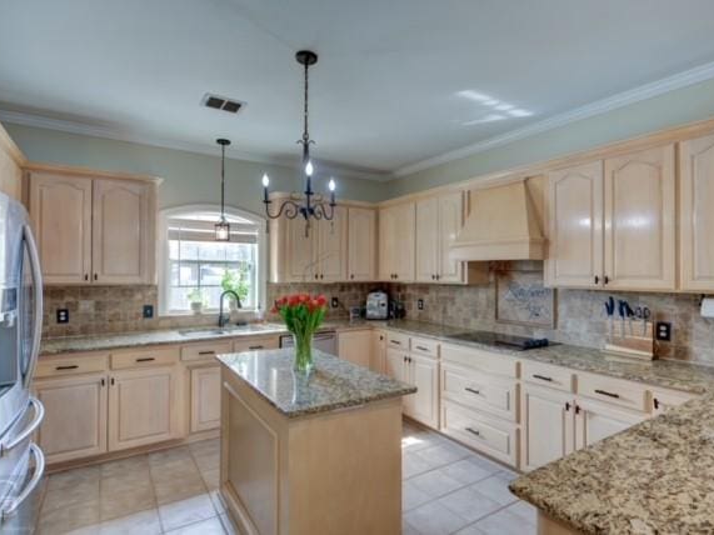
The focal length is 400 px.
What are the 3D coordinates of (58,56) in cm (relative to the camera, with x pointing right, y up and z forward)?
(-180, 127, 250)

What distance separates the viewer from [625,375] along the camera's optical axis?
233 centimetres

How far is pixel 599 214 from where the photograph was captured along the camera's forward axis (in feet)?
9.05

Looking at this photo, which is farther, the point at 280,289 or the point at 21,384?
the point at 280,289

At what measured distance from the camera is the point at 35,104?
319 centimetres

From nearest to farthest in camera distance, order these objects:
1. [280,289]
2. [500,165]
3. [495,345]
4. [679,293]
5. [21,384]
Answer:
[21,384]
[679,293]
[495,345]
[500,165]
[280,289]

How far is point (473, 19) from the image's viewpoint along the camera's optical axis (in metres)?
2.08

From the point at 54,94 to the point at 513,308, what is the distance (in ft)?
13.3

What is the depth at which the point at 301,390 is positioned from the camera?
6.38 ft

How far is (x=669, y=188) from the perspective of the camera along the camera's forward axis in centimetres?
240

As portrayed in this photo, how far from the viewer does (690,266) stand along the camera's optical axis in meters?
2.31

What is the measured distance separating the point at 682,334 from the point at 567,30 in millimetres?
2038

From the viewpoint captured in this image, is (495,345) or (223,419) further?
(495,345)

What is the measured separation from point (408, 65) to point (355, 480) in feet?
7.84

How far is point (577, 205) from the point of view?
9.48ft

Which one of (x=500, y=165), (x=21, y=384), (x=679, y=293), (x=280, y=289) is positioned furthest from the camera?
(x=280, y=289)

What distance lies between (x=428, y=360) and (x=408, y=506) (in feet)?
4.46

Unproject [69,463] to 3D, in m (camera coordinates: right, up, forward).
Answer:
(-2.18, -1.49, 3.15)

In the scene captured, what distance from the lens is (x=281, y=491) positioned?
1.79 m

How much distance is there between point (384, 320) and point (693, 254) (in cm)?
305

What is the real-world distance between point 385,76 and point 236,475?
271 centimetres

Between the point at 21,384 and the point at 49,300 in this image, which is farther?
the point at 49,300

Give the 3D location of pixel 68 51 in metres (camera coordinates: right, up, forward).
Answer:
(-1.70, 1.27, 2.44)
